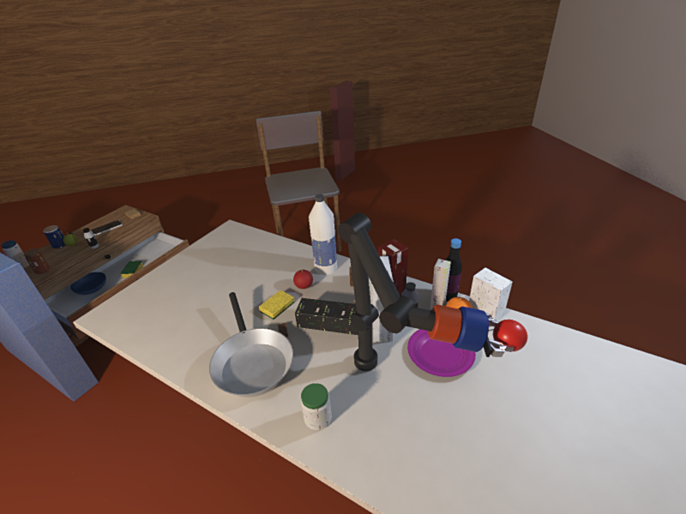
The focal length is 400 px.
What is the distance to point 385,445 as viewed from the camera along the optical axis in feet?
3.200

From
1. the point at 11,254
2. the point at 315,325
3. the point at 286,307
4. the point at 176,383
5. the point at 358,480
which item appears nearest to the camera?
the point at 358,480

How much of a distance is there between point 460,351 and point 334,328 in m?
0.388

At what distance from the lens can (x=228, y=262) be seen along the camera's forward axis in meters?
1.616

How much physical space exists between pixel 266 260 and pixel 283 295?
0.874ft

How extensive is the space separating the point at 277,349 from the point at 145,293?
0.605 meters

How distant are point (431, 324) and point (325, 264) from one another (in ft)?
2.498

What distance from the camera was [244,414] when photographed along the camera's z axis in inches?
41.85

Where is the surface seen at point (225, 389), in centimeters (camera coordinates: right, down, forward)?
(-32.2, 36.2, 109.6)

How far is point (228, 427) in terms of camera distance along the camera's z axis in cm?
176.2

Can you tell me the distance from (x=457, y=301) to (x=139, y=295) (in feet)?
3.703

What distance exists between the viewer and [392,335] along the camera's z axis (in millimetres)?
1224

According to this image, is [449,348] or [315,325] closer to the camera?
[449,348]

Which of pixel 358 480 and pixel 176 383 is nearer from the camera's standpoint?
pixel 358 480

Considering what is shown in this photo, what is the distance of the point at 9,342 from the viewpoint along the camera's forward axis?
1967 mm

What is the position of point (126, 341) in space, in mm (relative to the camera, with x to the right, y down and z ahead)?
(-699, 273, 1295)

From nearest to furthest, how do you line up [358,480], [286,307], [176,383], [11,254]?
[358,480] → [176,383] → [286,307] → [11,254]

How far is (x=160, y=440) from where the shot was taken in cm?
172.9

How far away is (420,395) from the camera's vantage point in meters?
1.083

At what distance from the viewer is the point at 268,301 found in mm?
1376

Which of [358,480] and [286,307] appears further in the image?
[286,307]

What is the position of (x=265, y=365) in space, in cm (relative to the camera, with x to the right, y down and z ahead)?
(-22.9, 32.0, 118.5)

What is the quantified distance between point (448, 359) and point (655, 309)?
5.746 ft
